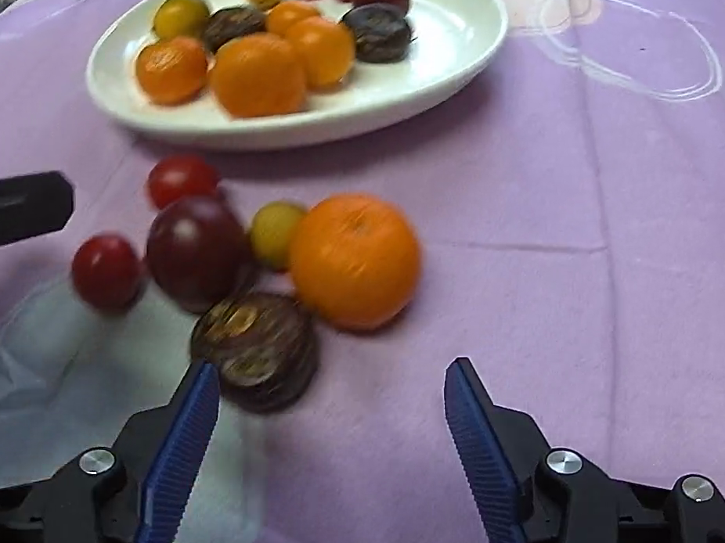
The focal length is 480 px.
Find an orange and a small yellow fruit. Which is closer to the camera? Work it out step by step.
Orange: at (354, 258), depth ≈ 14.9 cm
Small yellow fruit: at (275, 223), depth ≈ 17.9 cm
Depths: 14.9 < 17.9
Closer: orange
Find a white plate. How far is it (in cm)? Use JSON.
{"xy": [458, 18], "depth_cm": 28.4}
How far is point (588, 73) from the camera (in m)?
0.249
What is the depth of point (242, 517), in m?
0.130
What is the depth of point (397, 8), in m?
0.276
